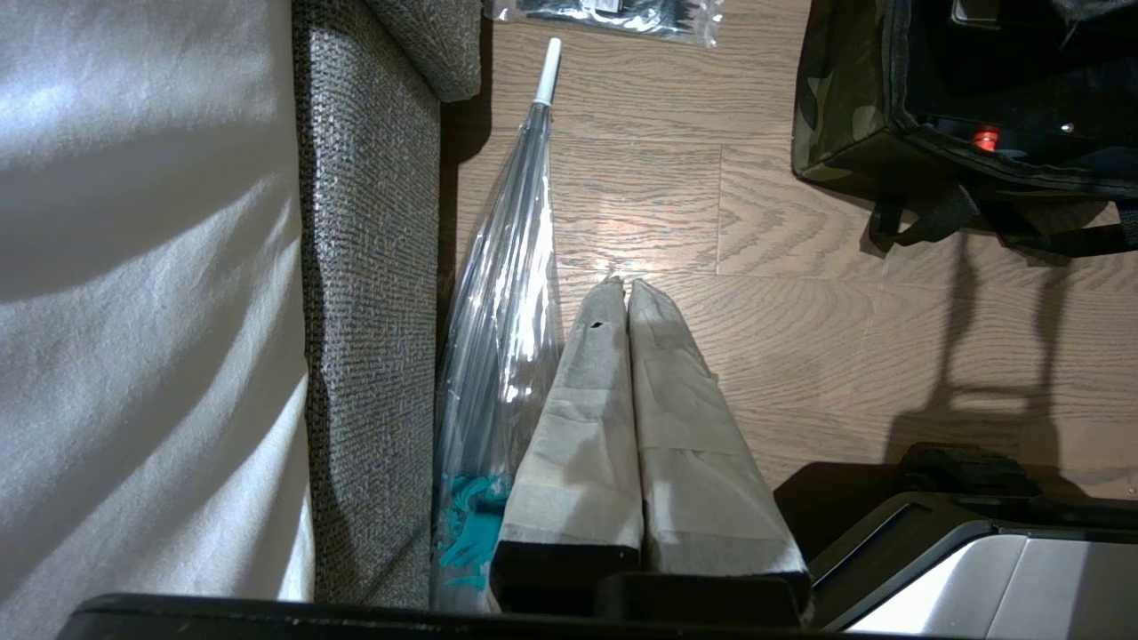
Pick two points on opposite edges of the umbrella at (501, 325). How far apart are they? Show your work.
True size ~ 10.2 cm
Edges: (451, 315), (556, 336)
Size in pixels = sqrt((556 - 451)**2 + (336 - 315)**2) = 107 px
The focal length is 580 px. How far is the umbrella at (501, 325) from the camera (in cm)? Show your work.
Distance from the camera = focal length * true size / size in pixels = 580 * 10.2 / 107 = 55.3 cm
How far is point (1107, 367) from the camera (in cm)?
57.3
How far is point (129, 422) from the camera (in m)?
0.156
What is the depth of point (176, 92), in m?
0.172
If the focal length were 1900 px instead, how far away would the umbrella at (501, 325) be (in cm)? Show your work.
Distance from the camera = focal length * true size / size in pixels = 1900 * 10.2 / 107 = 181.1 cm
